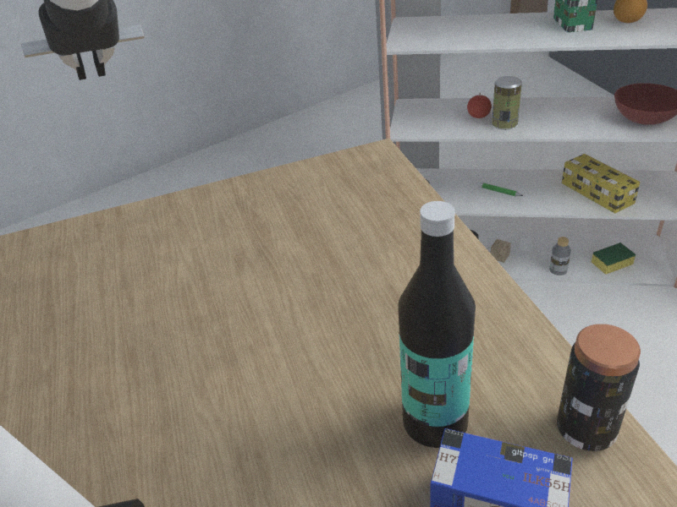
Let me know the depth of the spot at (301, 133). 2.730 m.
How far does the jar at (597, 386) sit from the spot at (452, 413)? 0.150 m.
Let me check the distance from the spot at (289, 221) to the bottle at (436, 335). 0.528 m.
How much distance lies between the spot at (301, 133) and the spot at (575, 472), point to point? 2.223 m.
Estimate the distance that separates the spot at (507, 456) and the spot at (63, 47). 0.592 m.
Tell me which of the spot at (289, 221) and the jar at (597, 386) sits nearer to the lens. The jar at (597, 386).
